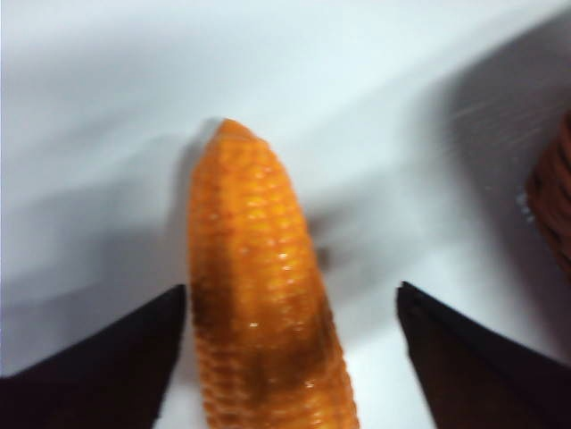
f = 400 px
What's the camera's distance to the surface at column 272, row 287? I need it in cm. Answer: 11.9
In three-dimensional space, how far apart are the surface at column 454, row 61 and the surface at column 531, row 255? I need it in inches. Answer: 3.9
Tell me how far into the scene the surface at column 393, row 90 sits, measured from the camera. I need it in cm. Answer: 18.8
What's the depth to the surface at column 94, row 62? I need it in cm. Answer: 16.9
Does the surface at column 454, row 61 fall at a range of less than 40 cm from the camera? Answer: Yes.
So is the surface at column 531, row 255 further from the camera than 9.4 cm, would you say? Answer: Yes.
